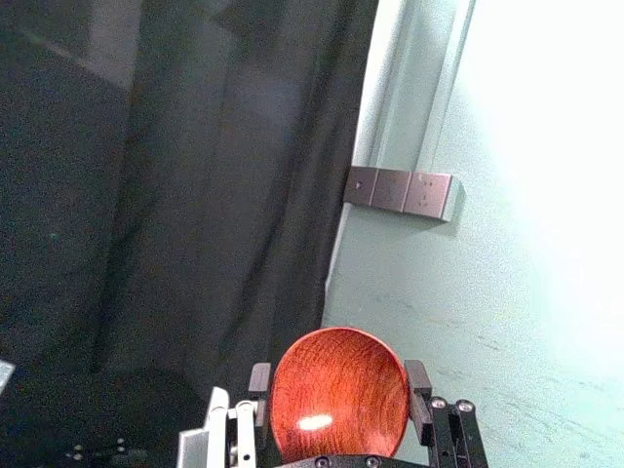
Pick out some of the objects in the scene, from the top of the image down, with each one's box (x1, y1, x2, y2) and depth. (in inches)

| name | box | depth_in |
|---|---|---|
| black curtain | [0, 0, 376, 439] | 31.6 |
| electrical outlet box | [343, 167, 460, 221] | 30.5 |

